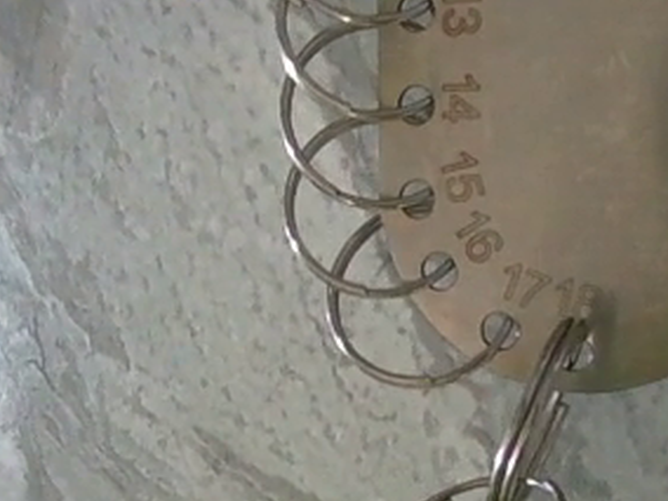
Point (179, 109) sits 12.7 cm from the camera.
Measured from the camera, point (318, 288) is 12.1 cm away.
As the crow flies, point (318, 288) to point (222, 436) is 2.8 cm.
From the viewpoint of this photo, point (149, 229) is 13.3 cm away.
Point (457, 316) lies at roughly 11.0 cm from the camera.
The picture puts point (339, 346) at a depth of 11.8 cm.
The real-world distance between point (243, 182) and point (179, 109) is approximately 1.4 cm.
